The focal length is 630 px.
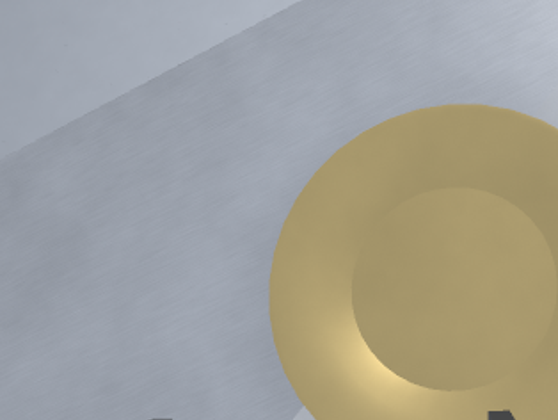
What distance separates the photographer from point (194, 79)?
390 millimetres

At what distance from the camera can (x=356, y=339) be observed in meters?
0.296

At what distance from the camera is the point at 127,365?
0.349 meters

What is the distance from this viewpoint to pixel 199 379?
0.329 m

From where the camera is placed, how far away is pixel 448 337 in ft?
0.916

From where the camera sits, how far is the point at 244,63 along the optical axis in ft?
1.246

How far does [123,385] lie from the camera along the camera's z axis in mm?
346

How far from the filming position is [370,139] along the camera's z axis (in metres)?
0.313
